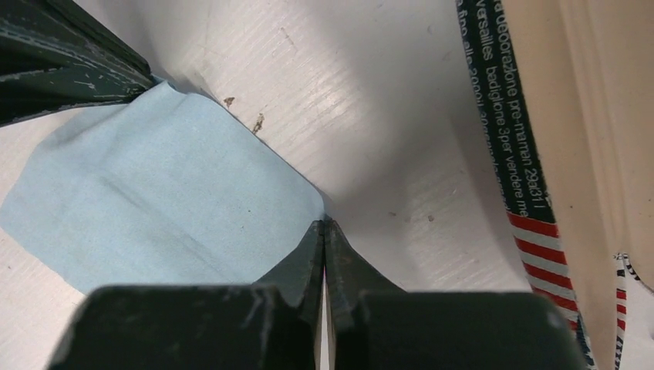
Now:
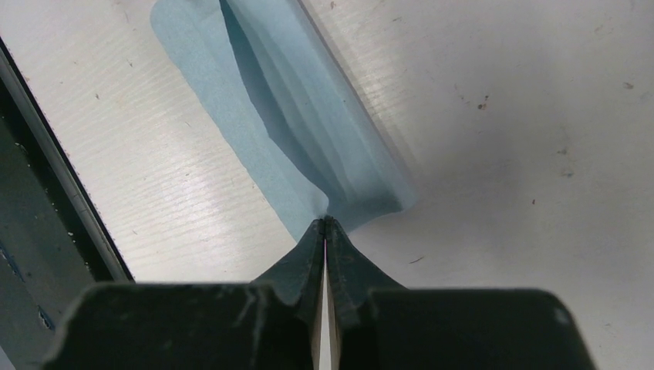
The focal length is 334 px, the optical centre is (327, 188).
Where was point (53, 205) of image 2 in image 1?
out of view
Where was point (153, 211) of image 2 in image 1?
out of view
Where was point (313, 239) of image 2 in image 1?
on the gripper
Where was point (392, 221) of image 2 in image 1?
hidden
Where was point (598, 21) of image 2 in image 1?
[352, 174]
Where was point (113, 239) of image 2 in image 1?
out of view
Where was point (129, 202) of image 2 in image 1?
out of view
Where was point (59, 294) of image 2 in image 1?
out of view
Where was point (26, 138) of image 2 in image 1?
out of view
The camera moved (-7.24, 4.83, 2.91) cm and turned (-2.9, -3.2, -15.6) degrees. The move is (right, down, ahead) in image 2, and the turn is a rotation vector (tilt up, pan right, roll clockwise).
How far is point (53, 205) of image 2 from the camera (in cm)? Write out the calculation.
In image 1: out of view, so can't triangulate
Depth ≈ 21.1 cm
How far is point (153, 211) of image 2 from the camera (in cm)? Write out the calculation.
In image 1: out of view, so can't triangulate
Depth ≈ 18.6 cm
